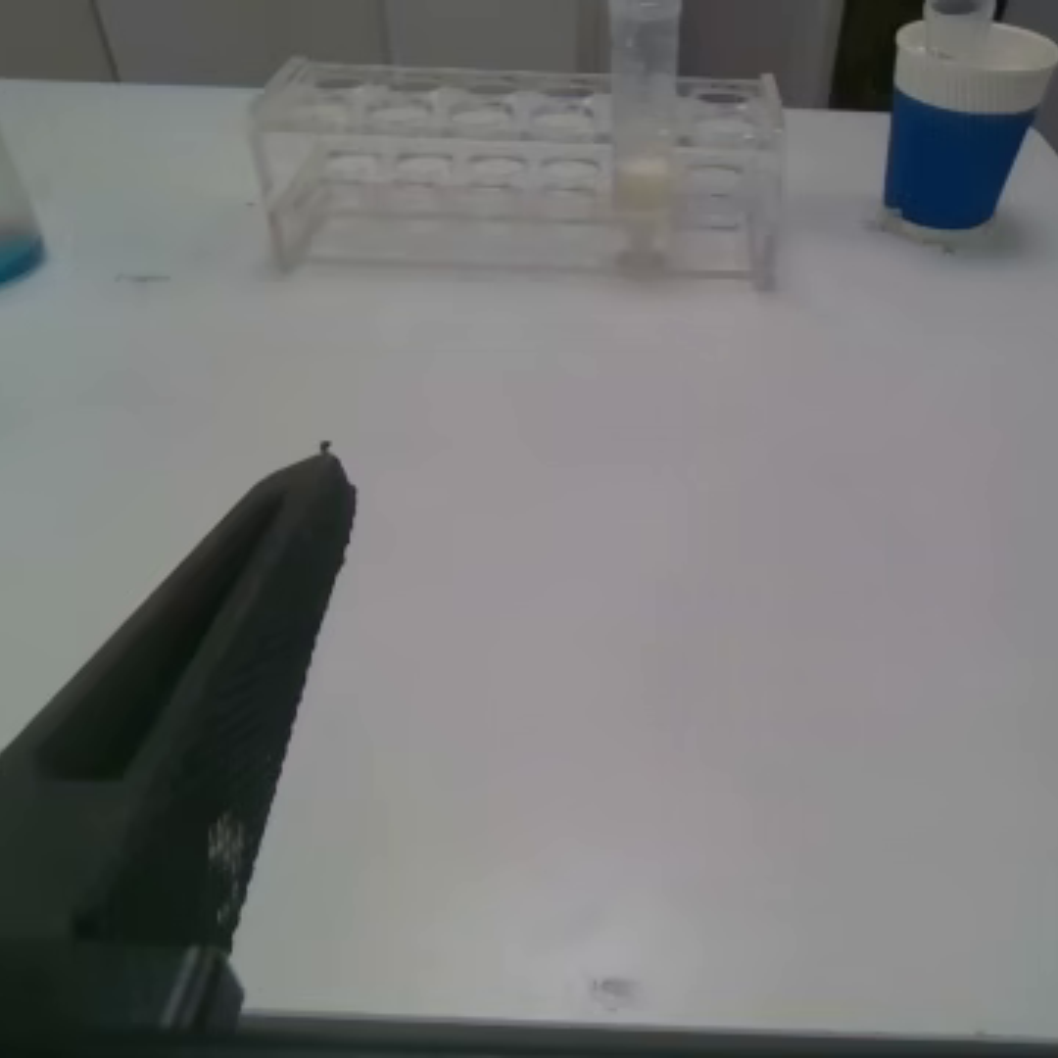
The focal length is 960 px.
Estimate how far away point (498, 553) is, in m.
0.319
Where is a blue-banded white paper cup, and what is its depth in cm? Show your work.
Location: (971, 92)
Edges: (893, 126), (1025, 137)
Apparent size = sqrt((1025 - 893)^2 + (137 - 126)^2) = 132 px
Real size: about 6.3 cm
Depth = focal length * real size / apparent size = 960 * 6.3 / 132 = 45.8 cm
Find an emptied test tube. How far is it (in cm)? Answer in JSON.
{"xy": [650, 77], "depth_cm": 41.8}
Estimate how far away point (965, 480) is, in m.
0.355
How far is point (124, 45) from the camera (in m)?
1.296
